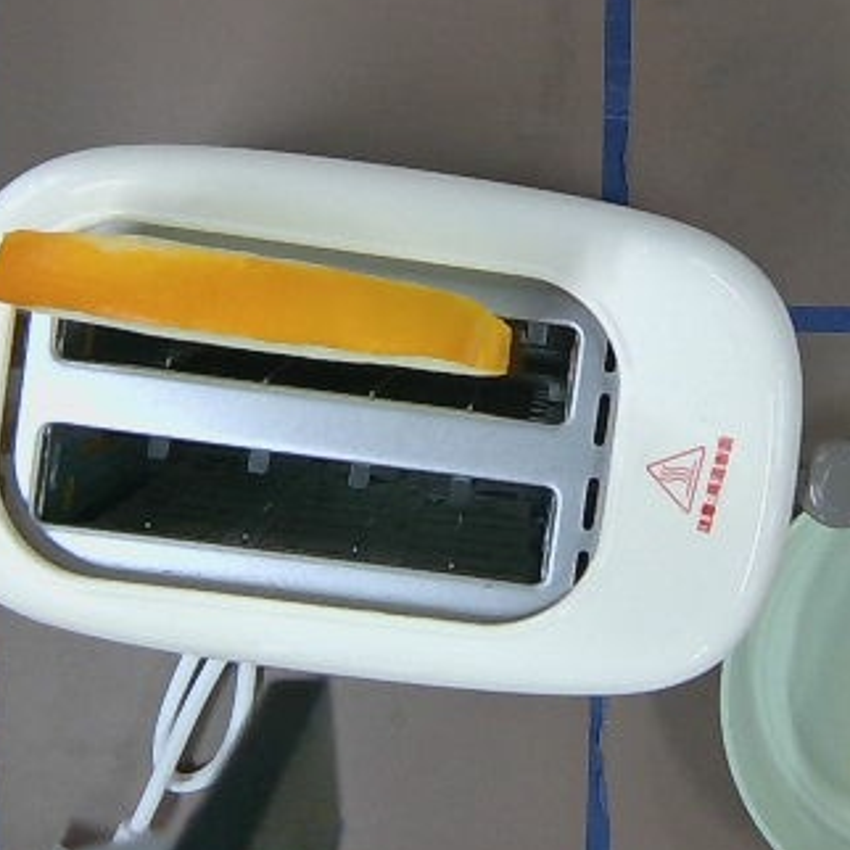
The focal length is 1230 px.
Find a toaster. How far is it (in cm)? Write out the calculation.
Position in the image: (563, 523)
Endpoints: (330, 671), (397, 166)
Apparent size = √((397 − 330)² + (671 − 166)²) = 509 px
True size ≈ 13.0 cm
Distance = focal length × true size / apparent size = 1230 × 13.0 / 509 = 31.4 cm
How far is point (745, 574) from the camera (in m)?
0.315
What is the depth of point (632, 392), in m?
0.312
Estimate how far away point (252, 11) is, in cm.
46.0
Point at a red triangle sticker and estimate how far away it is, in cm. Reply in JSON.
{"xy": [682, 471], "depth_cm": 31.2}
